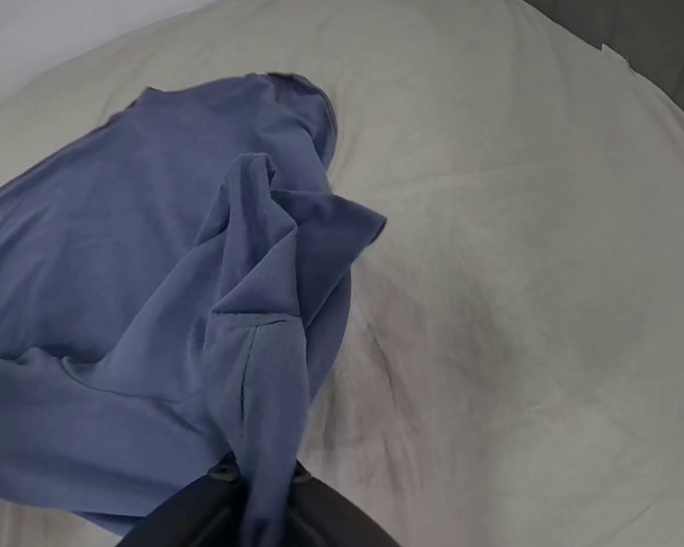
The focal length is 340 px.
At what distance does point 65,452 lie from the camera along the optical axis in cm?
13.7

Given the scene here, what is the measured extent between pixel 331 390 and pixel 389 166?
0.540 feet

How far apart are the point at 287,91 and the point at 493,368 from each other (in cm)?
28.5

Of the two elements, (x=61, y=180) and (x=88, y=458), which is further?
(x=61, y=180)

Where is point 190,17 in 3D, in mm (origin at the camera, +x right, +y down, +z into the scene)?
(-285, -572, 557)

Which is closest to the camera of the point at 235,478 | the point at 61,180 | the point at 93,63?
the point at 235,478

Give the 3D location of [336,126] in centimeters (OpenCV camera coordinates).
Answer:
(0.0, -12.2, 27.0)

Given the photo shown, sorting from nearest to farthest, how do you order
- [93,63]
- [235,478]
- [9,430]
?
[235,478] < [9,430] < [93,63]

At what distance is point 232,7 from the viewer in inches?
21.68

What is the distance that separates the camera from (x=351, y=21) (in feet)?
1.358

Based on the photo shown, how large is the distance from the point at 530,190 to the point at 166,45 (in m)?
0.595

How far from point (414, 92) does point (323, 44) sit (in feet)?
0.522

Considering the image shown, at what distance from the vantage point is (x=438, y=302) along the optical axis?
19.5cm

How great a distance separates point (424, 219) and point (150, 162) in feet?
0.736

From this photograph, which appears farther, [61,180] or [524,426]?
[61,180]

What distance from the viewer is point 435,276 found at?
0.204 m

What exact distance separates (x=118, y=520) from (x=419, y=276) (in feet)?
0.758

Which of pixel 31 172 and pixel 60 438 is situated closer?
pixel 60 438

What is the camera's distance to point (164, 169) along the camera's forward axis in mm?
243

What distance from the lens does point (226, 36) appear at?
43.2cm

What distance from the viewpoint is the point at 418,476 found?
15.1cm

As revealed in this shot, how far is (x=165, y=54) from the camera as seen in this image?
43.1cm

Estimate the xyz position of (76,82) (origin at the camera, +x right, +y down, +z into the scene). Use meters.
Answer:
(-0.481, -0.399, 0.454)
